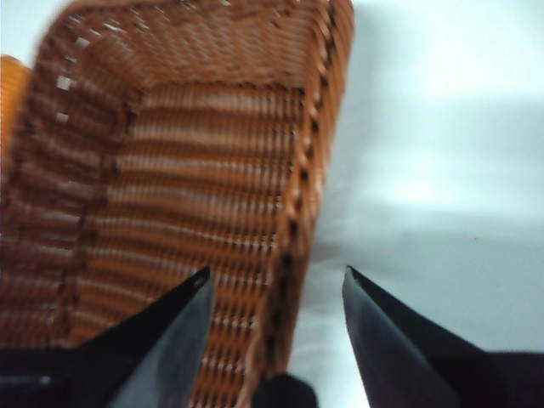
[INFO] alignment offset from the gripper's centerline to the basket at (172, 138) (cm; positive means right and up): (-7, 2)
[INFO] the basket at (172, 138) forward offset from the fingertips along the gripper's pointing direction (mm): 143
